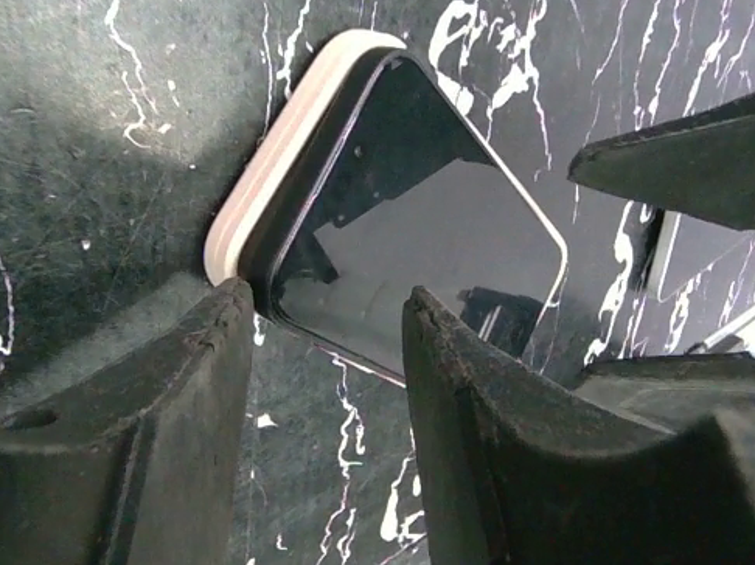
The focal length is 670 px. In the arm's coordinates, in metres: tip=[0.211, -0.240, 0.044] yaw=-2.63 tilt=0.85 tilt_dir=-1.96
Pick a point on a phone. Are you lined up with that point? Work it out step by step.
Phone: at (378, 207)
Where the gripper would land if lowered straight down: (299, 283)
Error right in the picture ≈ 0.026 m
Error up in the picture ≈ 0.012 m
Picture right, in the arm's axes = (cos(yaw), sin(yaw)) = (cos(-2.63), sin(-2.63)) = (-0.872, -0.490)
Picture up, in the arm's axes = (-sin(yaw), cos(yaw)) = (0.490, -0.872)
Move = error right * picture right + error up * picture up = 0.026 * (-0.872, -0.490) + 0.012 * (0.490, -0.872) = (-0.017, -0.023) m
Goal = tip + move = (0.211, -0.240) + (-0.017, -0.023) = (0.194, -0.263) m
Length of the move = sqrt((-0.017)^2 + (-0.023)^2) = 0.029 m
Lined up (within 0.02 m)? 0.029 >= 0.02, so no
